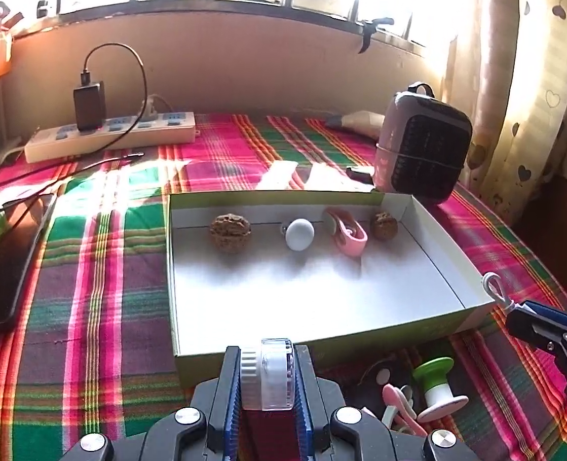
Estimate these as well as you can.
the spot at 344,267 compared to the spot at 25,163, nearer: the spot at 344,267
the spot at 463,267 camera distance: 24.3cm
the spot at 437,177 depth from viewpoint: 34.7cm
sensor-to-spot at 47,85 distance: 39.5cm
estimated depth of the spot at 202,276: 21.7cm
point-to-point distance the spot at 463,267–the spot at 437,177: 14.5cm
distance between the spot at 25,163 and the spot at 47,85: 18.3cm
